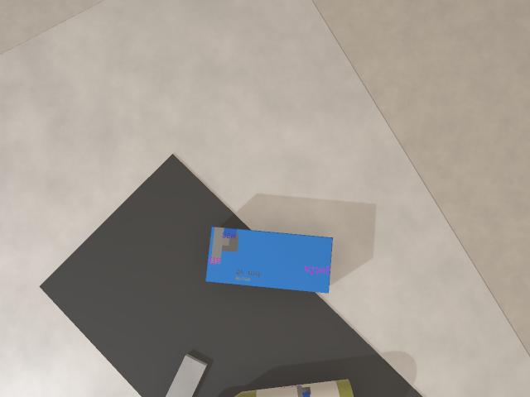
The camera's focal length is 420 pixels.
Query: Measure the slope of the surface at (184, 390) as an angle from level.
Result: 0 degrees.
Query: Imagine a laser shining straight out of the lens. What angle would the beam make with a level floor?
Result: 83 degrees.
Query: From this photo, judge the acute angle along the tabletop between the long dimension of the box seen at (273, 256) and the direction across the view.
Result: 5 degrees.
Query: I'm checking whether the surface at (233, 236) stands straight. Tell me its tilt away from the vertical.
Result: 90 degrees.
